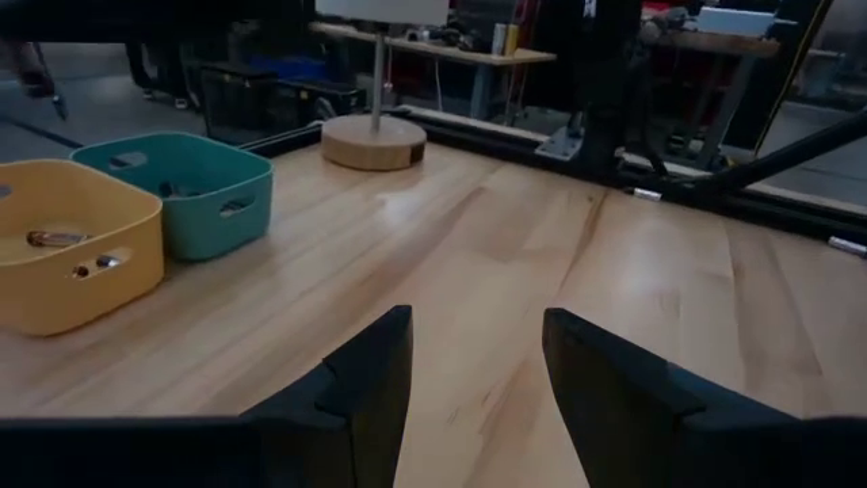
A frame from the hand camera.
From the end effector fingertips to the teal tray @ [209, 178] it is 398 mm.
